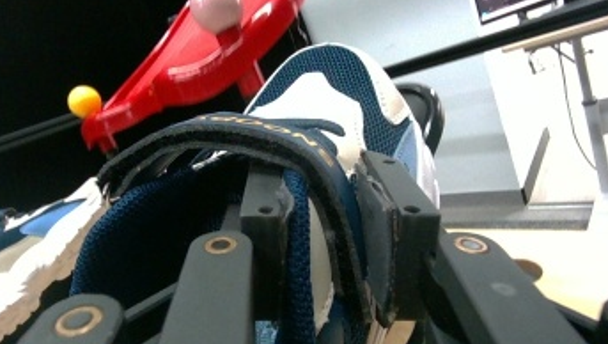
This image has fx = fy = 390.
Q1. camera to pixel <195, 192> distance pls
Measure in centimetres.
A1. 11.5

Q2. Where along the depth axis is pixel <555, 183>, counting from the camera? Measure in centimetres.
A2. 175.4

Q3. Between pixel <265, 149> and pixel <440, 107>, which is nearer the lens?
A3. pixel <265, 149>

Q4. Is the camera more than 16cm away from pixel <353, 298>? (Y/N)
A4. N

